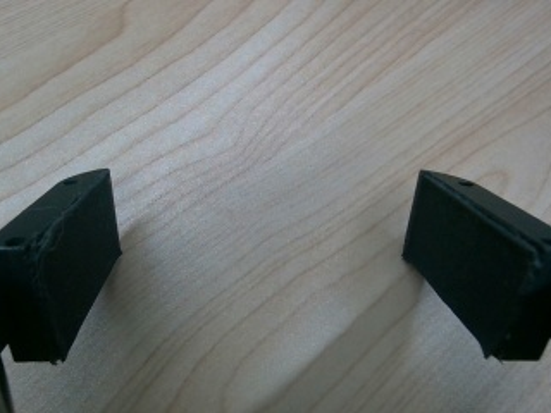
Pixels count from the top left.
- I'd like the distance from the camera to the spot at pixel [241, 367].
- 3.8 in
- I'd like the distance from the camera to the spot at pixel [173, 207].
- 4.4 in
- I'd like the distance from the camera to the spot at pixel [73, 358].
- 3.7 in
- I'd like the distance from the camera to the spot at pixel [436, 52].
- 5.8 in
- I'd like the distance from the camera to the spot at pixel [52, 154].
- 4.5 in
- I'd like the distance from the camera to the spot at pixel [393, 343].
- 4.1 in
